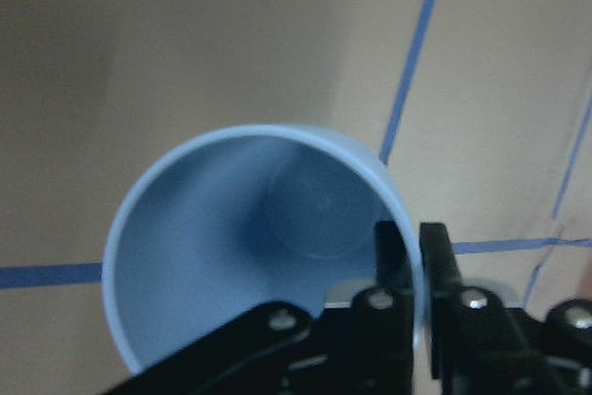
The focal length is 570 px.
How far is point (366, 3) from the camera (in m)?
0.312
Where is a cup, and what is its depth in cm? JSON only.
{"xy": [251, 215], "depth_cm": 22.0}
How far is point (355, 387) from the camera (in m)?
0.082
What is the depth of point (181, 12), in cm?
24.8
